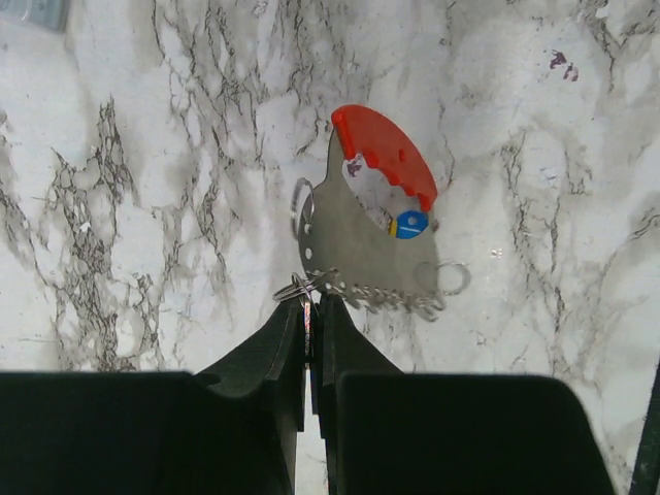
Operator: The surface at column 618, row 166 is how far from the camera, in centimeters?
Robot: 24.4 cm.
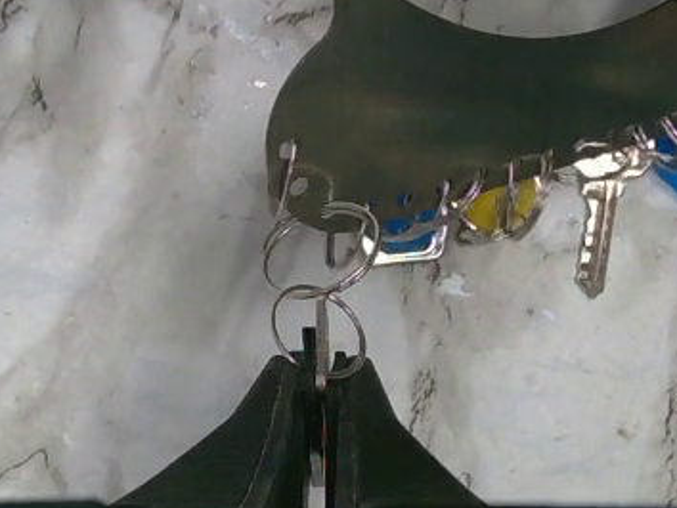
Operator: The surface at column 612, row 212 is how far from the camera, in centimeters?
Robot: 20.2 cm.
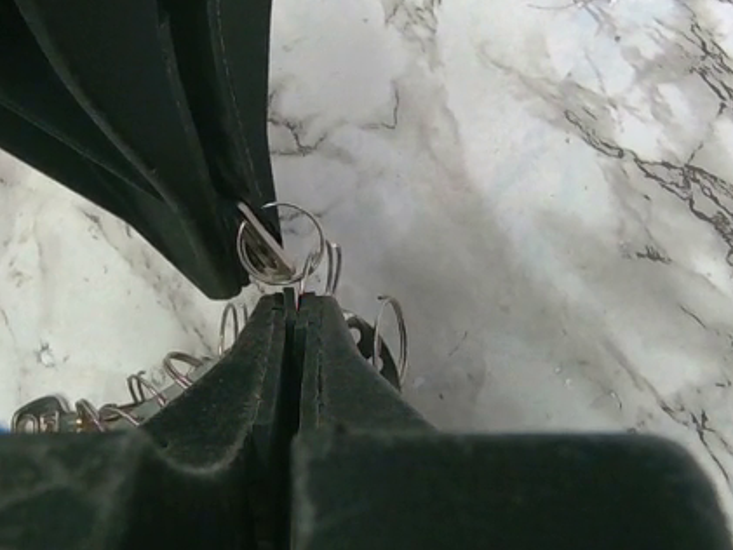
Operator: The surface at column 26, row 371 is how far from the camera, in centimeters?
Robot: 22.2 cm.
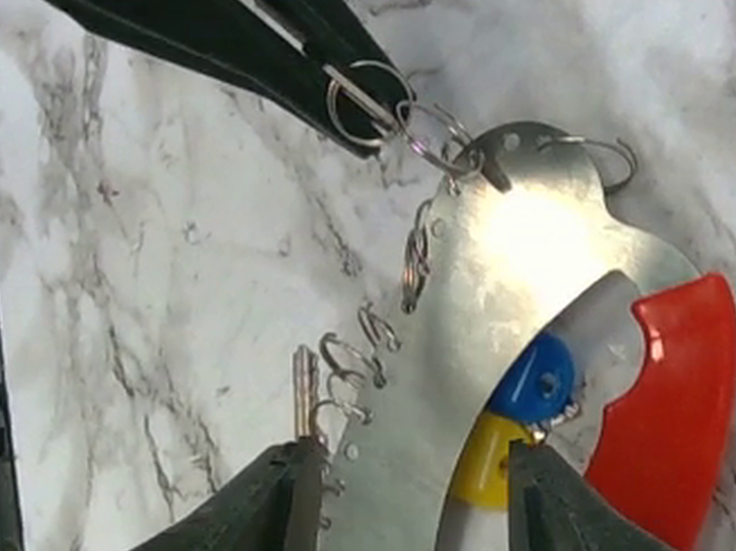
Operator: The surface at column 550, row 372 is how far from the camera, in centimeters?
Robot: 20.2 cm.
